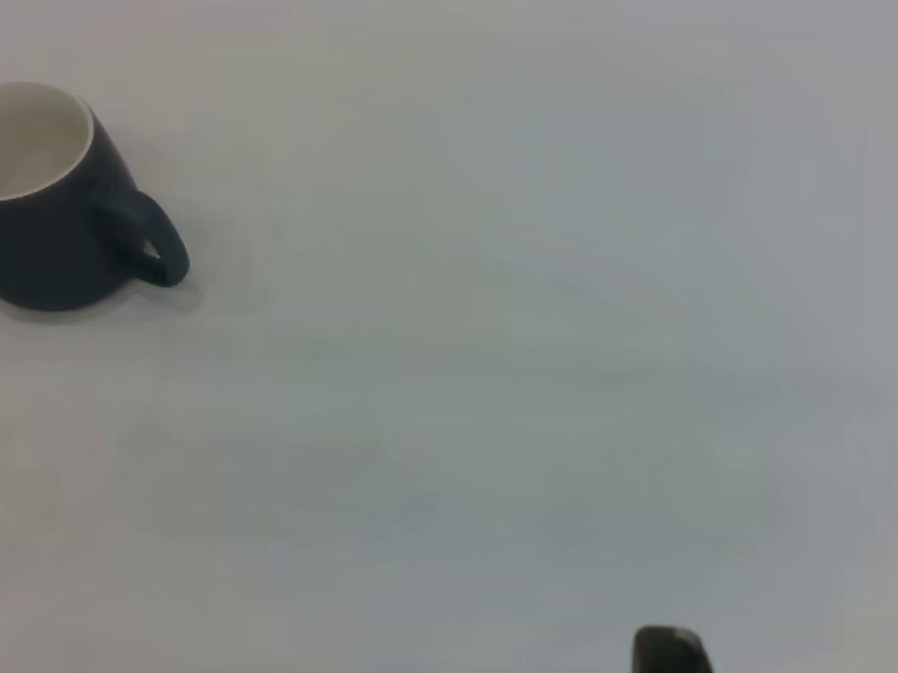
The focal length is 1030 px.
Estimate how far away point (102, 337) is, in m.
0.552
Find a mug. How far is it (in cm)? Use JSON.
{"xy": [61, 228], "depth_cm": 50.5}
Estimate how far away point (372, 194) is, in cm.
60.1
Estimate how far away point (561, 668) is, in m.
0.470
